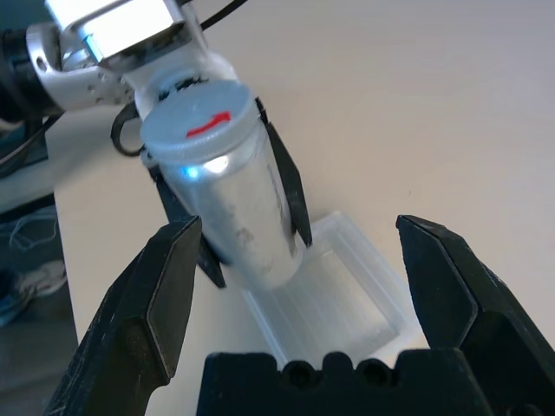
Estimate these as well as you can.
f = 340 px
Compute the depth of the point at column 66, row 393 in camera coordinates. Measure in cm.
6.3 cm or so.
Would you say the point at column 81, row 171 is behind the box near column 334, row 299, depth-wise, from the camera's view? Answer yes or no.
yes
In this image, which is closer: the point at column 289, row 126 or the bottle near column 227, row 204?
The nearer one is the bottle near column 227, row 204.
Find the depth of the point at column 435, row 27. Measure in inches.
20.6 in from the camera.
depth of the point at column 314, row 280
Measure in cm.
Maybe 28.8 cm.
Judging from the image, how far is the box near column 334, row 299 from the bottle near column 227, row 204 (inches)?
approx 6.1 in
